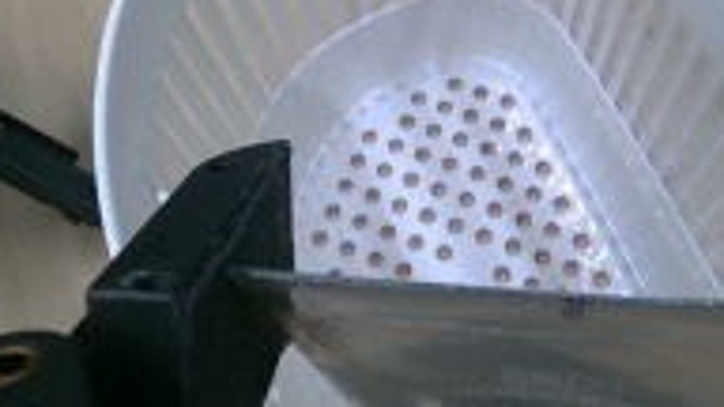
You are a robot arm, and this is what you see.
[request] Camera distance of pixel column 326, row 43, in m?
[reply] 0.219
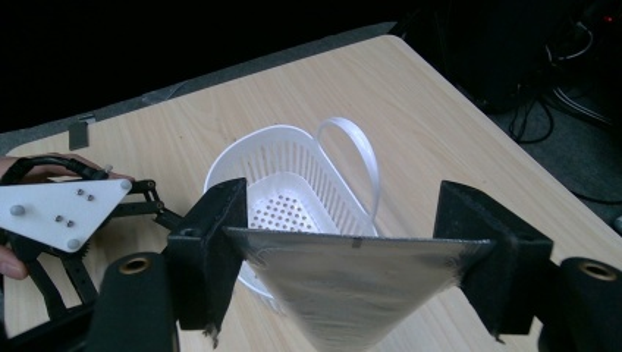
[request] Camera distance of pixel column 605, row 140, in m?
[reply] 1.403
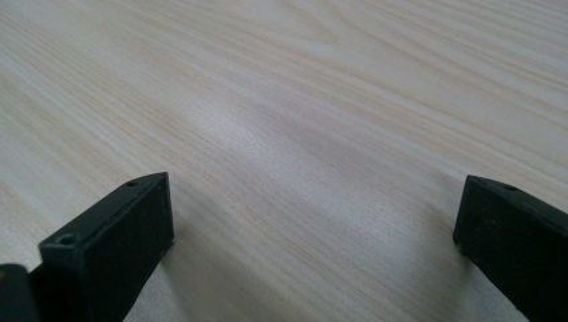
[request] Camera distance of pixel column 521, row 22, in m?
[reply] 0.146
